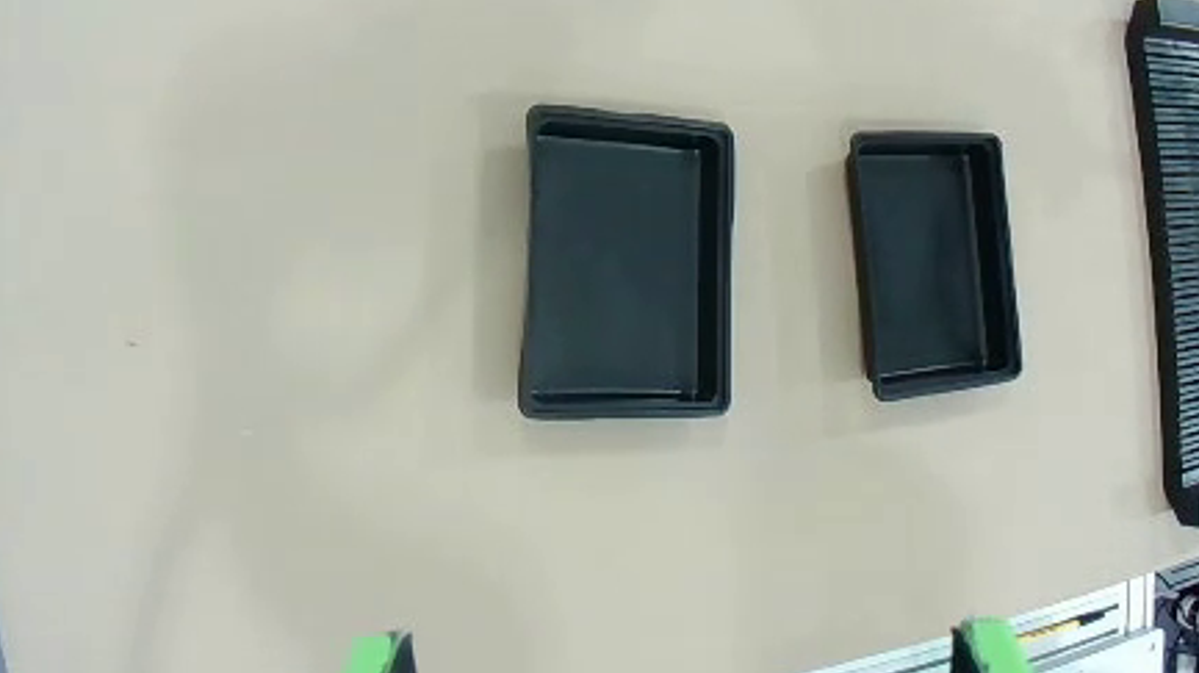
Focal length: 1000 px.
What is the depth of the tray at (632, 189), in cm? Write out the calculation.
Real span ≈ 13.0 cm
Edges: (529, 261), (728, 264)
Apparent span = sqrt((728 - 529)^2 + (264 - 261)^2) = 199 px
Distance = focal length * real span / apparent span = 1000 * 13.0 / 199 = 65.3 cm
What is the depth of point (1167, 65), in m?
0.815
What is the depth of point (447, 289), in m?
0.600
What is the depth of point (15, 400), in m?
0.496
